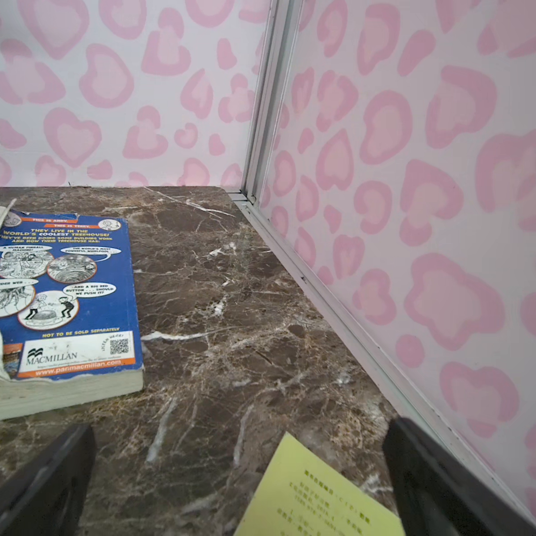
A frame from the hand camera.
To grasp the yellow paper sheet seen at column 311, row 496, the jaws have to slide right.
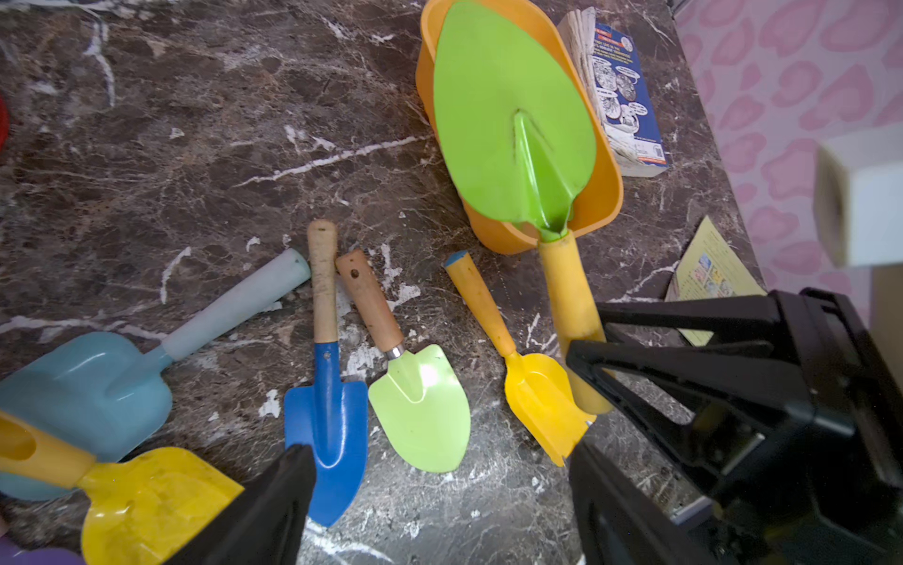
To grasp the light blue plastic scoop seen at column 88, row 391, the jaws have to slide left.
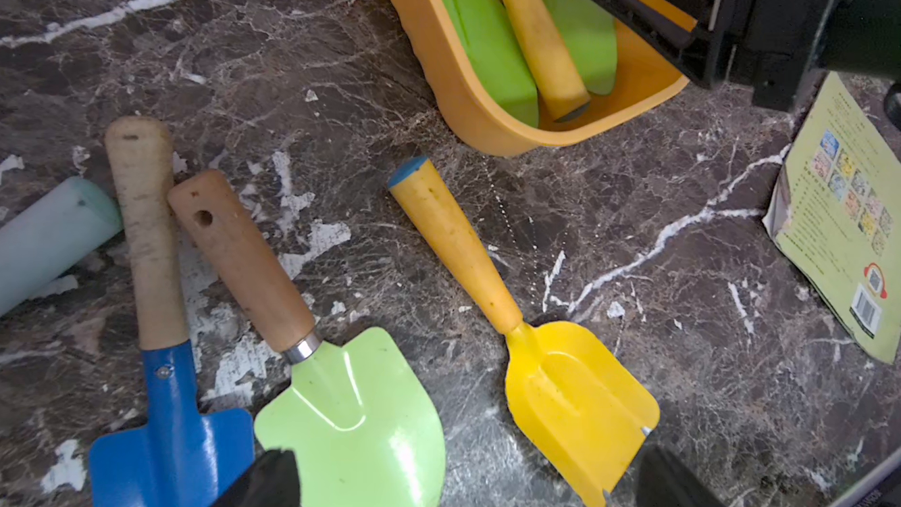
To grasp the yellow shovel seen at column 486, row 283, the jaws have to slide right.
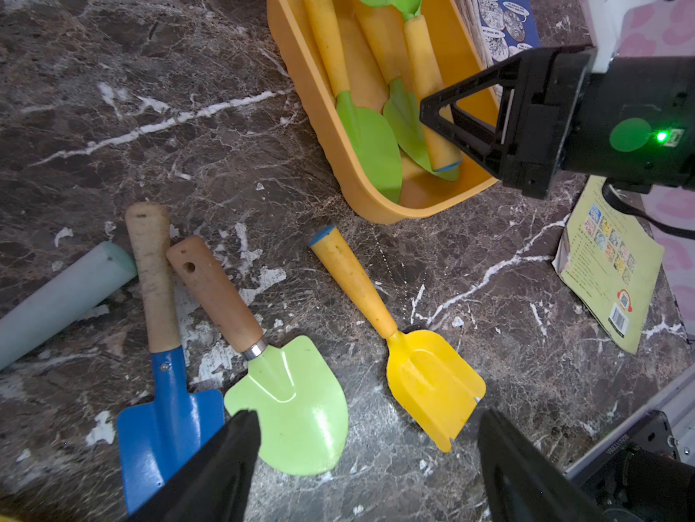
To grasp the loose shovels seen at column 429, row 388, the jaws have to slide right.
